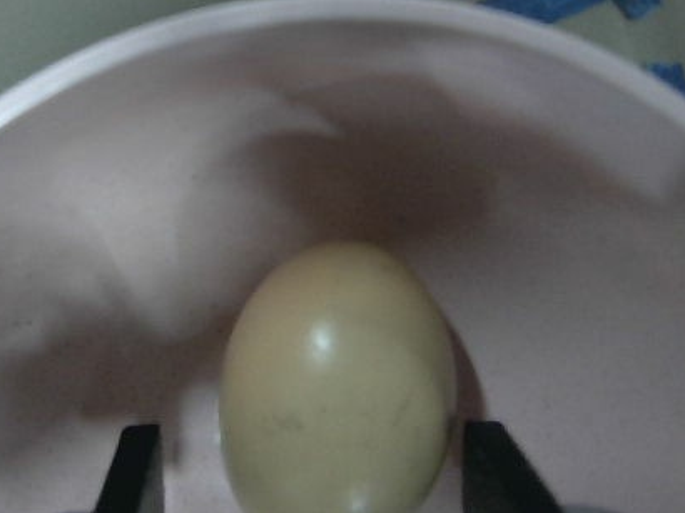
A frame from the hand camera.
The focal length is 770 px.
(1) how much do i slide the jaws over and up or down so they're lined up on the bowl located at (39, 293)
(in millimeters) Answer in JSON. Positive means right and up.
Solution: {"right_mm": -53, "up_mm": 39}
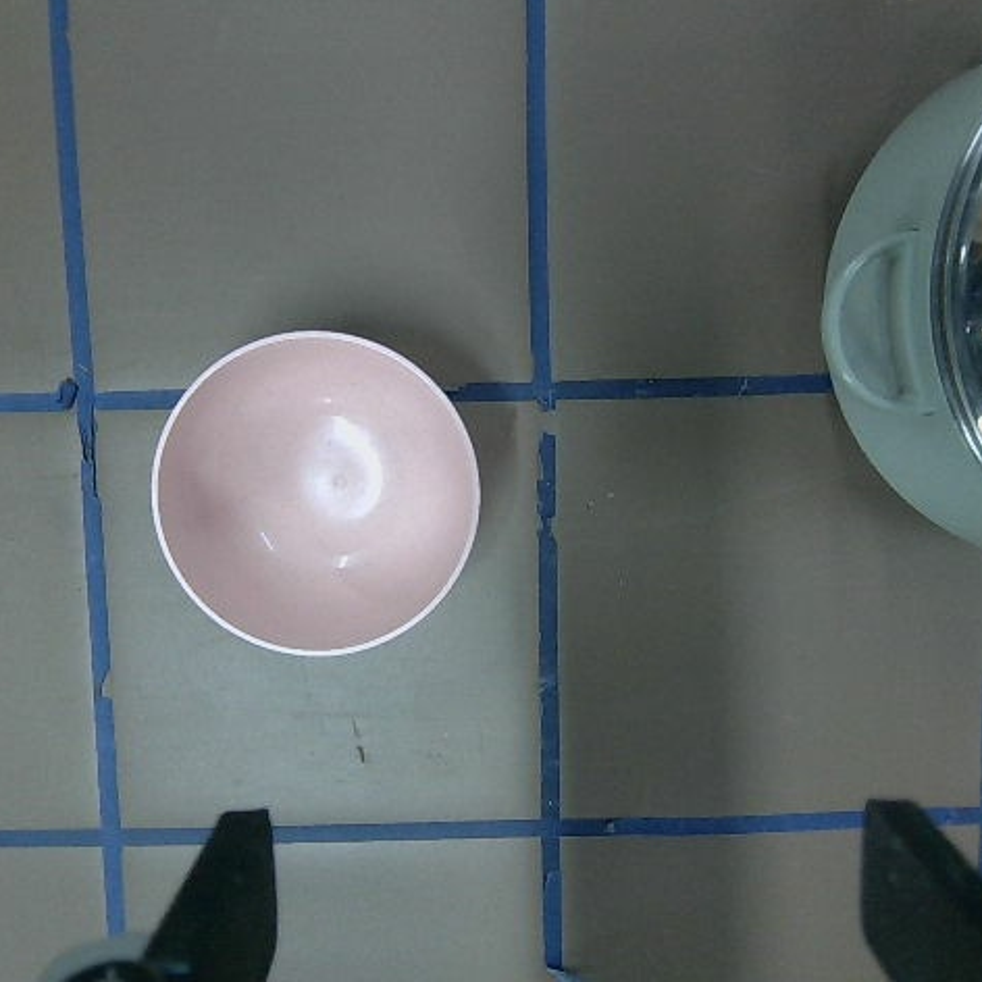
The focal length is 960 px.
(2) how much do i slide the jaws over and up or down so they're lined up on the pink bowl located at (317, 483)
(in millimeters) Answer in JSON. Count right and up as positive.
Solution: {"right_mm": -102, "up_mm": 20}
